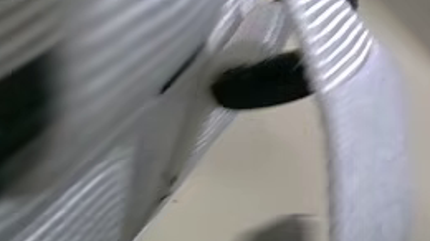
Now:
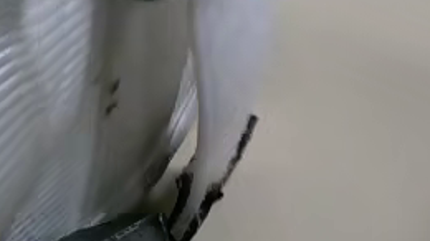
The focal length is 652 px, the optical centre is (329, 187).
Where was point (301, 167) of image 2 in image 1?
out of view
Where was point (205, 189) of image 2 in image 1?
moved
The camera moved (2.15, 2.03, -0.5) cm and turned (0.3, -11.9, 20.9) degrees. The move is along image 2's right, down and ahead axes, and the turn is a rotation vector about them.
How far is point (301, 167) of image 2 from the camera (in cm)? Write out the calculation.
In image 1: out of view, so can't triangulate
Depth ≈ 12.8 cm
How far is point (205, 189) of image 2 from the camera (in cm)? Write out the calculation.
In image 1: it moved, so can't triangulate
Depth ≈ 10.2 cm
